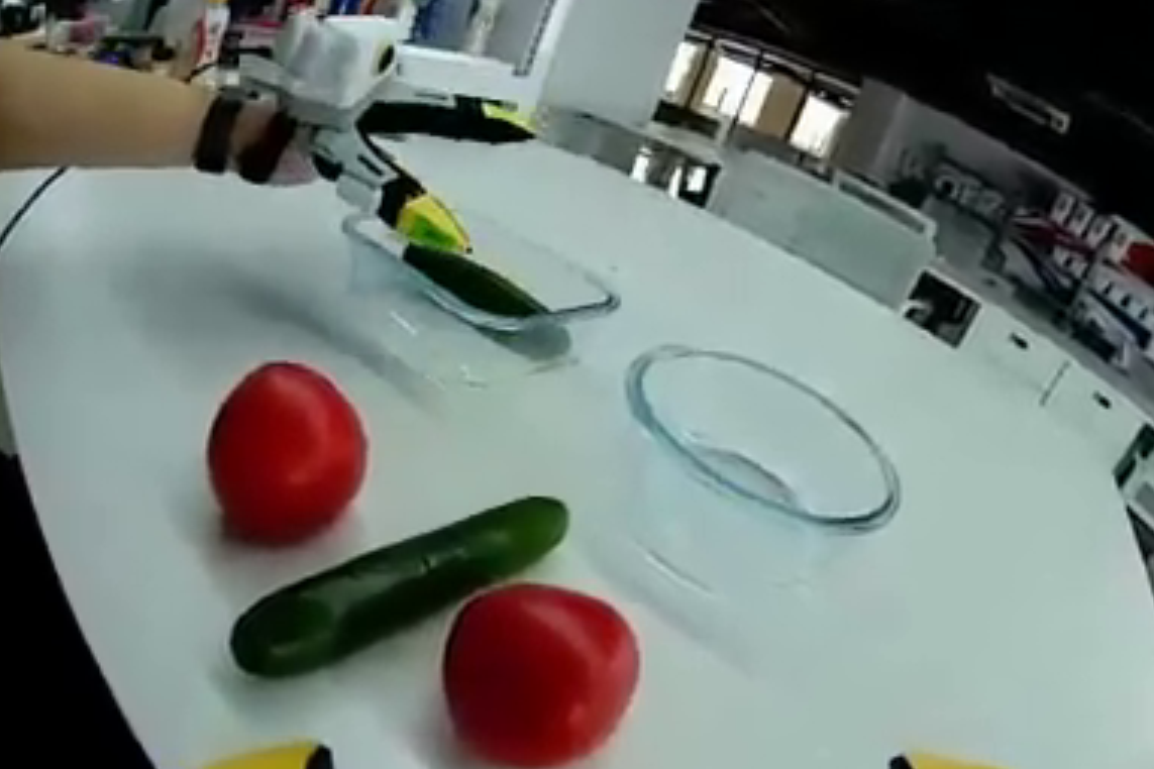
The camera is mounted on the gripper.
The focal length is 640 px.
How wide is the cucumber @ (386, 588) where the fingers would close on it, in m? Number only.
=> 0.030
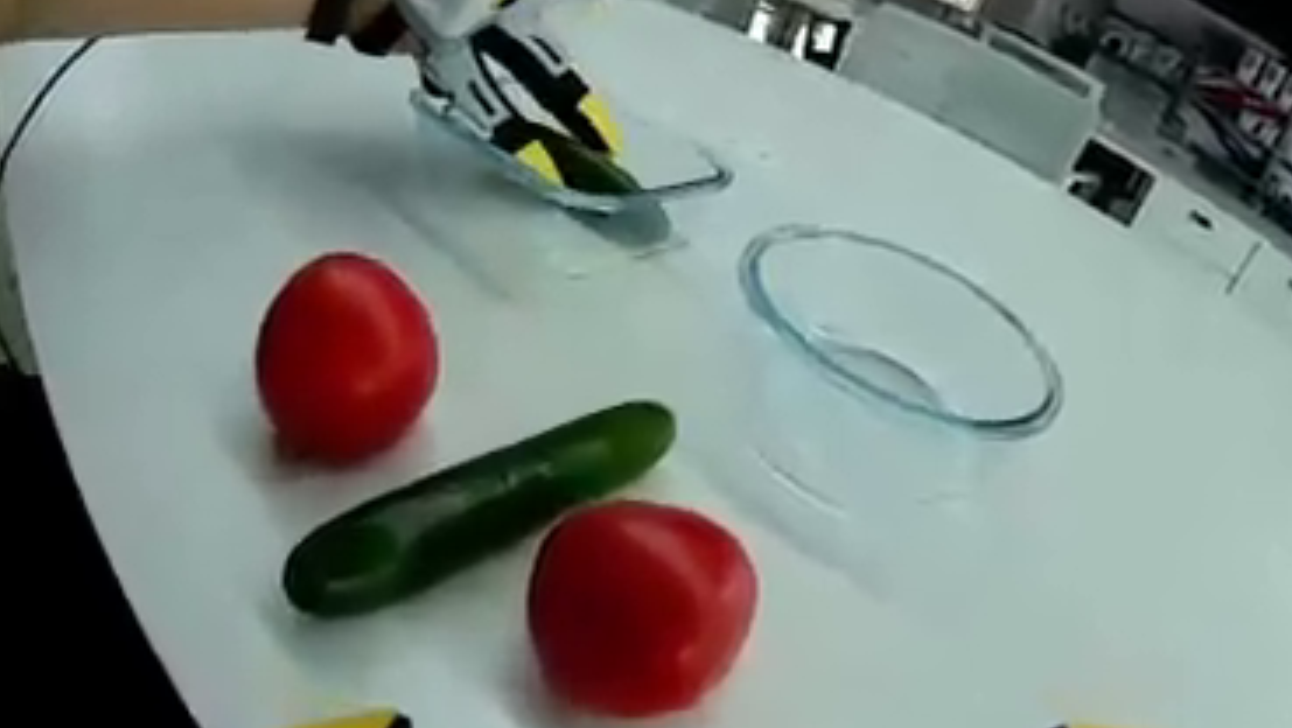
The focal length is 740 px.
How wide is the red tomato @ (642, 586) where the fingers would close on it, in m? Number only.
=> 0.062
